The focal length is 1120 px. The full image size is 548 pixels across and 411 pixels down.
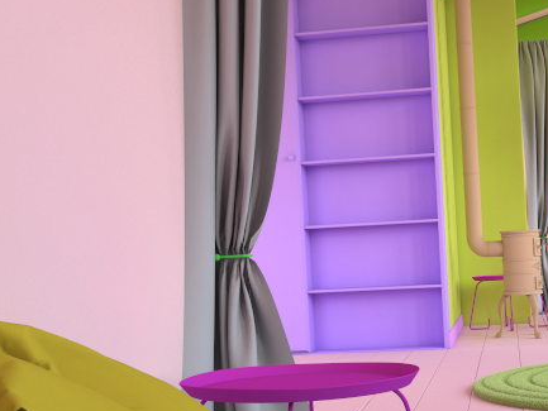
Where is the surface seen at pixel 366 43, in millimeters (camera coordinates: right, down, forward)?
(688, -1201, 8363)

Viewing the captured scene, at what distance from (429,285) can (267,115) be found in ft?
14.9

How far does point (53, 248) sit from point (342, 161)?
5764 mm

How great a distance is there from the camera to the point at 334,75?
27.6 ft

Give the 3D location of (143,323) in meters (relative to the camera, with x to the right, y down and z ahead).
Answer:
(-0.35, 0.32, 3.04)

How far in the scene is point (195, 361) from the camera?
339 cm

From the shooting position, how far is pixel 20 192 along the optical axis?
233 centimetres

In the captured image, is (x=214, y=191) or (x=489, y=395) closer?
(x=214, y=191)

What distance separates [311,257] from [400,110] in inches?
50.2

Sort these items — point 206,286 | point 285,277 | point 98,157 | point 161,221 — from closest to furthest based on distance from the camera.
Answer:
point 98,157
point 161,221
point 206,286
point 285,277

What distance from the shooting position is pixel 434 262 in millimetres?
8210

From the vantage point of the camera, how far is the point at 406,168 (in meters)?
8.27

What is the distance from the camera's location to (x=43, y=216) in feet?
7.99

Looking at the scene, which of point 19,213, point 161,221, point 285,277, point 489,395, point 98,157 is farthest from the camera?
point 285,277

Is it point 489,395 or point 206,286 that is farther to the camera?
point 489,395

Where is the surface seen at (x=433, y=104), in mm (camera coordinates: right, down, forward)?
(1142, -723, 8020)

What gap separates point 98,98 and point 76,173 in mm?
258

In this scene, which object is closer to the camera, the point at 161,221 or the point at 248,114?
the point at 161,221

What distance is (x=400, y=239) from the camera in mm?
8263

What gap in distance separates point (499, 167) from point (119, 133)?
24.7ft

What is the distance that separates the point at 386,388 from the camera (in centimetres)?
257

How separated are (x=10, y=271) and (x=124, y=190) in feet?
2.39

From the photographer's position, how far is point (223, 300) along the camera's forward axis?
3552mm
